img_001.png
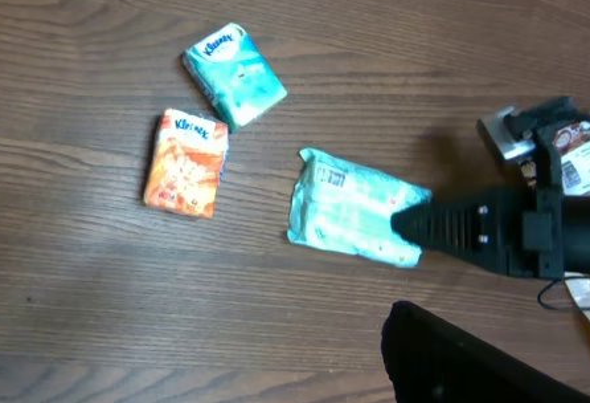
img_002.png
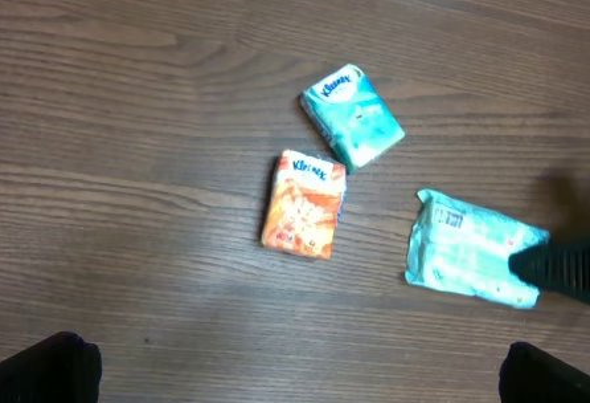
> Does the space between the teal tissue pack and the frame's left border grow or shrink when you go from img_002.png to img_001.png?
shrink
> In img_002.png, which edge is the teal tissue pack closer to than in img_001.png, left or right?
right
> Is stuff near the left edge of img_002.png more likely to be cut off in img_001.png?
yes
